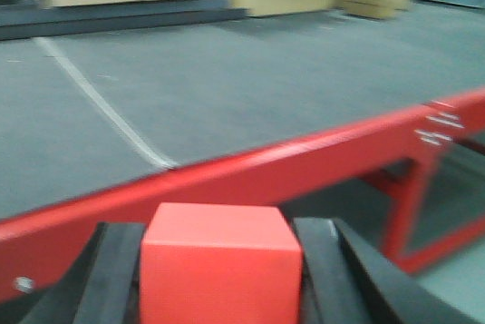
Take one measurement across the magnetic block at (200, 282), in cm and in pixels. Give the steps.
True size ≈ 3.4 cm
Endpoints: (140, 281), (300, 285)
Size in pixels = sqrt((300 - 140)^2 + (285 - 281)^2) = 160 px
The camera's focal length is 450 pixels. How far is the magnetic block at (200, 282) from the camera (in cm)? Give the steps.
Depth = focal length * true size / size in pixels = 450 * 3.4 / 160 = 9.6 cm
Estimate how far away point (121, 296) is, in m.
0.086
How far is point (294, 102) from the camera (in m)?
0.976
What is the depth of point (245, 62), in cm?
125.4
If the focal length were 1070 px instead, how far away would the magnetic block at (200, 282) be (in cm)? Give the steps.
Depth = focal length * true size / size in pixels = 1070 * 3.4 / 160 = 22.7 cm
